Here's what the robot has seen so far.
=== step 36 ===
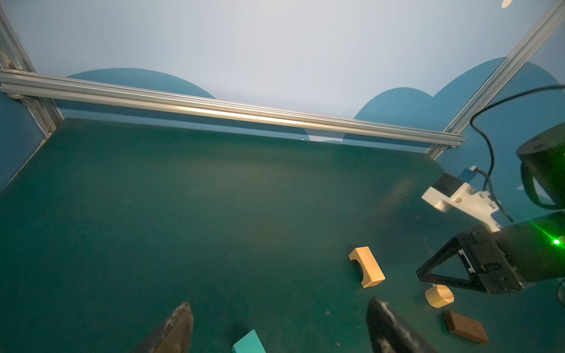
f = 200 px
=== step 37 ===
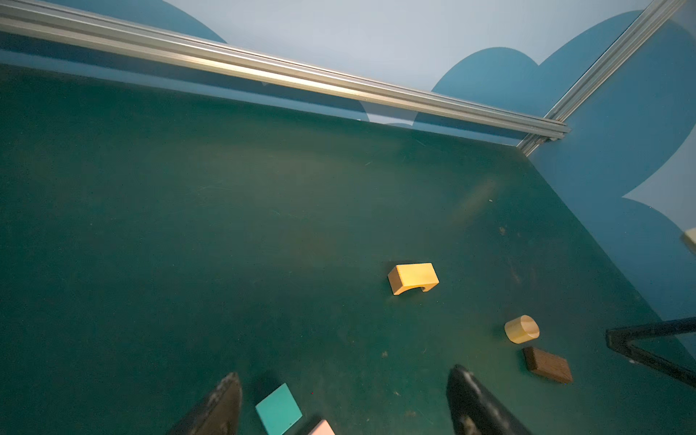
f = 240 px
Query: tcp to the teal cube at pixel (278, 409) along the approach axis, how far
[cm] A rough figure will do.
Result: 7
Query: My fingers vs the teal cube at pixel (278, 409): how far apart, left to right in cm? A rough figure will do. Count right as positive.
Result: -5
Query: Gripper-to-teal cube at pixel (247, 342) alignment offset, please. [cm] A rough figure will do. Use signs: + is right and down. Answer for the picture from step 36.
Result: [-3, 16]
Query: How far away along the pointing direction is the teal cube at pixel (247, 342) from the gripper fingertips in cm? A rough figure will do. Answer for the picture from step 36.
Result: 8
